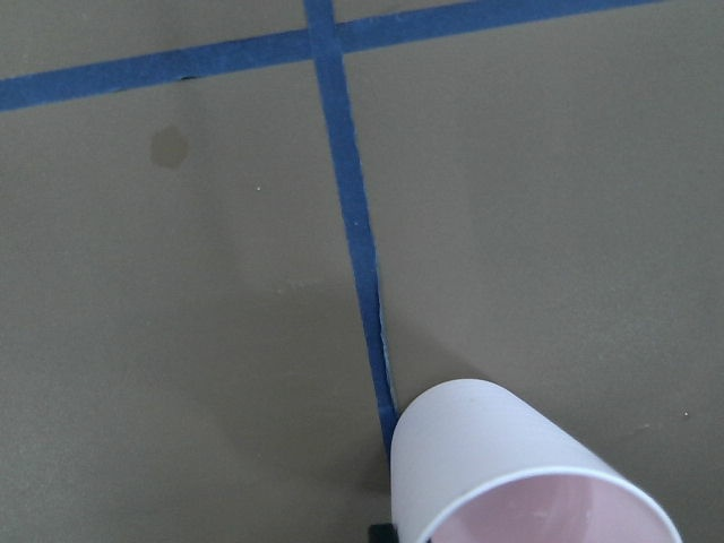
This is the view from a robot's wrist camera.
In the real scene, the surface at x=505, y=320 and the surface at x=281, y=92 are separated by 5 in, point to point.
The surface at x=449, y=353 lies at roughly 8 in from the camera.
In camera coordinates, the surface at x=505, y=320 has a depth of 8 in.
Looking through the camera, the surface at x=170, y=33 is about 7 in away.
